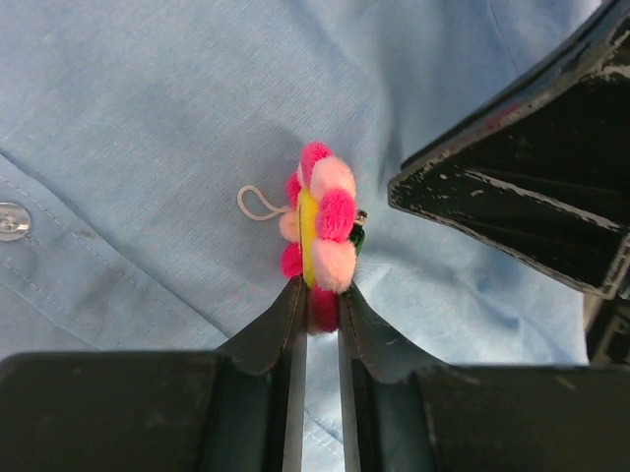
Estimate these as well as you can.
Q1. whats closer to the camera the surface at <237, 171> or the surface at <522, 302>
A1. surface at <237, 171>

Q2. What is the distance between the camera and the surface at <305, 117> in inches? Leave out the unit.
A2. 6.1

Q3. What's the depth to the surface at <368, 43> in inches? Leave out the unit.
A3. 6.4

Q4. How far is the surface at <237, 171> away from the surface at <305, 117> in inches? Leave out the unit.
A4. 1.4

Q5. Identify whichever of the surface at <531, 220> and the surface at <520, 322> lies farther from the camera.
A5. surface at <520, 322>

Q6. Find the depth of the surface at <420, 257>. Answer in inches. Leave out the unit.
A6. 7.2

